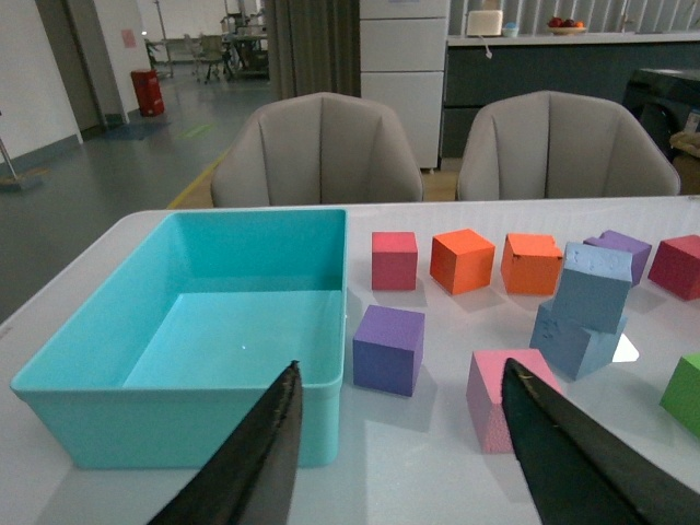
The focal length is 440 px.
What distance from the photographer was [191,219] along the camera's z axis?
0.574 m

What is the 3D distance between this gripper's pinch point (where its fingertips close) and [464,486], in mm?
292

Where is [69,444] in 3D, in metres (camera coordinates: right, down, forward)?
(-0.216, 0.135, 0.333)

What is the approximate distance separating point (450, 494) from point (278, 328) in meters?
0.266

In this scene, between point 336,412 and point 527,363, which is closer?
point 336,412

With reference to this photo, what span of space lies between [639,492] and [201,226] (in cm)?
57.6

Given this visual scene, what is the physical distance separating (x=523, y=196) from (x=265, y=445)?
1.088m

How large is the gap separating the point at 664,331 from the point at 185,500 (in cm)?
58.6

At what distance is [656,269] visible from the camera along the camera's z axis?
1.910ft

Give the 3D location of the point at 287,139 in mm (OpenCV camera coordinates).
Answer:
(-145, -298, 1004)

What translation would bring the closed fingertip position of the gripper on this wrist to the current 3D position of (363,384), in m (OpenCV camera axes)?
(0.005, 0.092, 0.326)

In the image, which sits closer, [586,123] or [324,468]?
[324,468]

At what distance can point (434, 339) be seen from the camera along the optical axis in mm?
497

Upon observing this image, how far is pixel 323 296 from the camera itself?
1.880ft

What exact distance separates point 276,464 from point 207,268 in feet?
1.849

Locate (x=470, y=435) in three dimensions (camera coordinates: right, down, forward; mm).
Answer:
(106, 147, 382)

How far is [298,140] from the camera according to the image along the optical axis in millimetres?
1008

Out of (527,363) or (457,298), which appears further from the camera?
(457,298)

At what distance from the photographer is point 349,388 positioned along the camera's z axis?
1.418 ft

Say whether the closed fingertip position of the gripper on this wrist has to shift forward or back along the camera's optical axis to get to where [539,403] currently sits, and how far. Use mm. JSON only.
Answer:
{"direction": "back", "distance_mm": 20}

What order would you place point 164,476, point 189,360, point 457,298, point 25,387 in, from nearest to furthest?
point 25,387 < point 164,476 < point 189,360 < point 457,298

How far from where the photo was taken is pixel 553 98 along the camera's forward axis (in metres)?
1.048

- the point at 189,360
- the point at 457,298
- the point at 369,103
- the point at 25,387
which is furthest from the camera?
the point at 369,103

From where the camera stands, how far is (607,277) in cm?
38.2

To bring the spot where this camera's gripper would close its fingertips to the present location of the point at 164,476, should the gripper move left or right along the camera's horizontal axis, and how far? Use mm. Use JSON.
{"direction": "left", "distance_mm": 160}

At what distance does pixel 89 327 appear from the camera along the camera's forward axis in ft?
1.272

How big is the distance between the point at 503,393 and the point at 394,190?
88.6 centimetres
